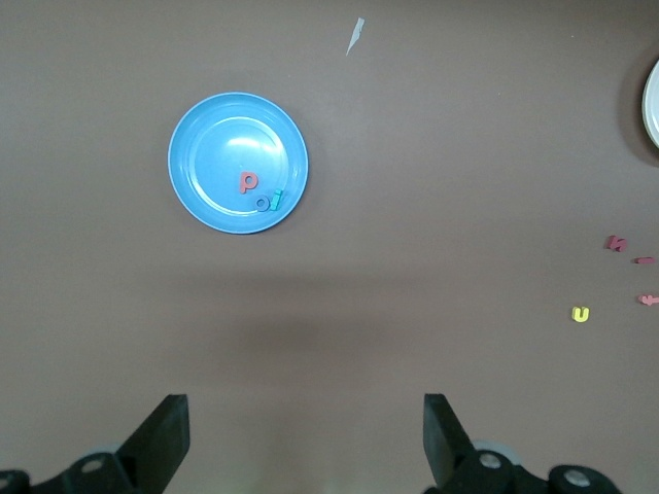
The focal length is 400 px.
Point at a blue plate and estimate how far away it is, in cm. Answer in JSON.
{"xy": [239, 162], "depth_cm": 58.6}
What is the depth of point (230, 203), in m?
0.59
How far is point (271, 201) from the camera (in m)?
0.59
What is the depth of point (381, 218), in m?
0.61
